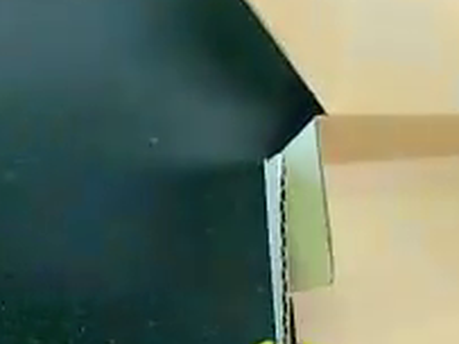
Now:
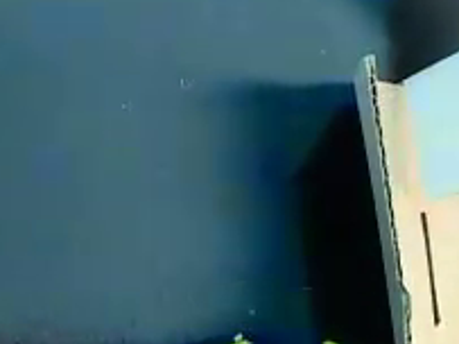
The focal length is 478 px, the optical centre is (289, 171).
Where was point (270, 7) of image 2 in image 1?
[99, 106]
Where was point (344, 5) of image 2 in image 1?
[195, 89]
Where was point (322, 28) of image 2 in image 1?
[158, 116]
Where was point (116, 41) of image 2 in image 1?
out of view
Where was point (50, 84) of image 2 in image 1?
out of view
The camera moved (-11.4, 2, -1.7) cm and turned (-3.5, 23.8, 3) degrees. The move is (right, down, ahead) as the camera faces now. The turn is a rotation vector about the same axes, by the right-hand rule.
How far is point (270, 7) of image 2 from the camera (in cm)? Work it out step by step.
In image 1: (99, 106)
Lens distortion: too large to triangulate
Depth ≈ 12.6 cm
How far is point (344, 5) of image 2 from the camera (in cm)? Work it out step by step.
In image 1: (195, 89)
Lens distortion: too large to triangulate
Depth ≈ 14.9 cm
